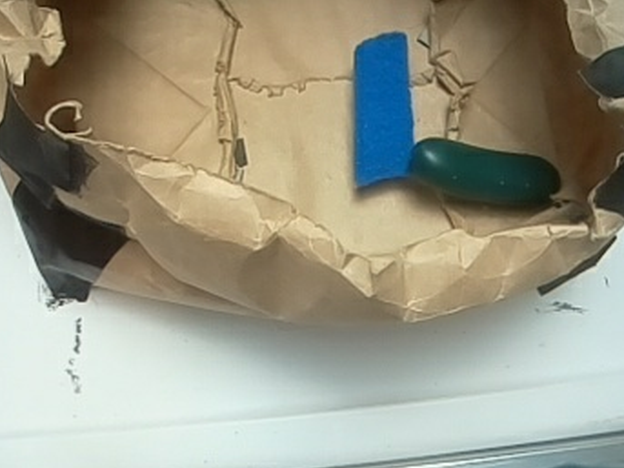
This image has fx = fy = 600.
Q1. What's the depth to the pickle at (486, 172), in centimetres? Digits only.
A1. 28.2

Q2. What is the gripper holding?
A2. Nothing that can be seen.

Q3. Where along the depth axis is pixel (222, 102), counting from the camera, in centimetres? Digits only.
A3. 30.9

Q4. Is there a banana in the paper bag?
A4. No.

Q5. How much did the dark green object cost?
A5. Can't tell from the photo.

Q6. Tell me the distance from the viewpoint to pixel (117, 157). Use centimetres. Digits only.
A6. 17.5

